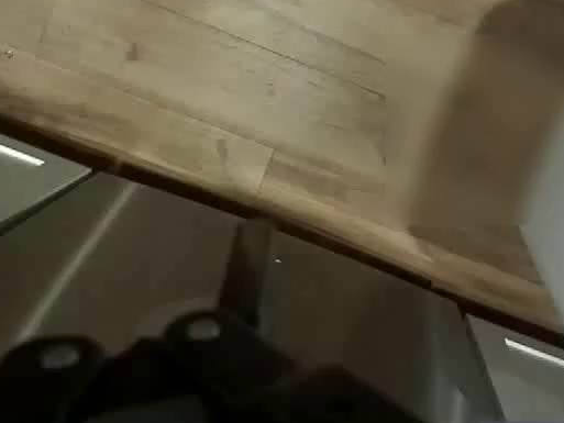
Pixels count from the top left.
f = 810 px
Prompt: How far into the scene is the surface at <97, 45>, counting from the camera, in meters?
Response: 1.392 meters

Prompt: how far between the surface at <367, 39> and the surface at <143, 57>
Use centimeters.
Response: 38.3 centimeters

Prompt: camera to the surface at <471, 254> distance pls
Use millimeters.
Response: 1402 millimeters

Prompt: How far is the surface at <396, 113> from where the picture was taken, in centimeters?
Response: 136.1 centimeters

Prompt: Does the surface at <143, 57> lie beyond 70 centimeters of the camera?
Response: Yes

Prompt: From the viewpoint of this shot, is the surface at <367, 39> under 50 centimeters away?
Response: No

